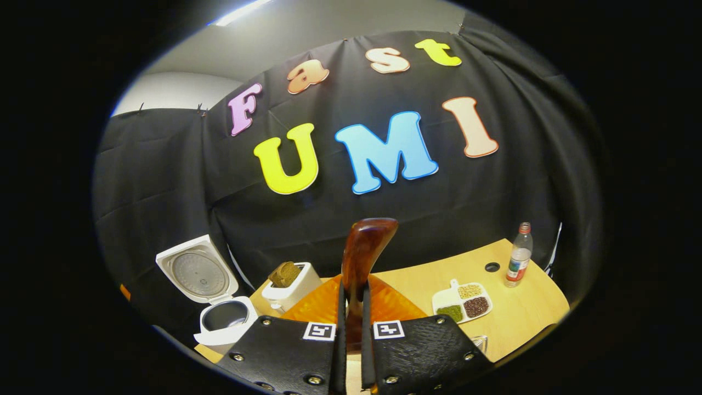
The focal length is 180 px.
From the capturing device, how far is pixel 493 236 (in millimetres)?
581

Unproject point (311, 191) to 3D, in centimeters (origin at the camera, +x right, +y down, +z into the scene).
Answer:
(-18.2, -4.5, 76.3)

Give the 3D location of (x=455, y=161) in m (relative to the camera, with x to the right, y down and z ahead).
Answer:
(0.400, -0.170, 0.588)

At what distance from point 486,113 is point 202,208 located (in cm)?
166.5

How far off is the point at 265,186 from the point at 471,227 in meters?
0.969

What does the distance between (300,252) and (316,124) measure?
703 millimetres

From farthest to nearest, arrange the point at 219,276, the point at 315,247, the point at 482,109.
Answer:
the point at 315,247
the point at 482,109
the point at 219,276

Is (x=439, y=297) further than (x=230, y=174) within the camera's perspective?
No

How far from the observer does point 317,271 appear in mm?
854

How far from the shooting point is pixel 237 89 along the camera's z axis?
729 millimetres

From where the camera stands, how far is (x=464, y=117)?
0.536 metres

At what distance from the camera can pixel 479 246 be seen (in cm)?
61.0

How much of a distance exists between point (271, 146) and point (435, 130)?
73.0 centimetres

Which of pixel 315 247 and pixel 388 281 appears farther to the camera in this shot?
pixel 315 247

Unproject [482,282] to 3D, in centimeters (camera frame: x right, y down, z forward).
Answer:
(39.9, 28.7, 37.1)

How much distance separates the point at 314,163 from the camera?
73.1 cm

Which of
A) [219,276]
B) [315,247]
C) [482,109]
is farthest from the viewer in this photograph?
[315,247]

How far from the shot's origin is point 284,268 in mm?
483

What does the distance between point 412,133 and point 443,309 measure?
690 mm

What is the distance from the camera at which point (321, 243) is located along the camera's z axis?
808 mm

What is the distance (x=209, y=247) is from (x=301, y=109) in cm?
73.8

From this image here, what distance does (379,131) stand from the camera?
64.6 centimetres
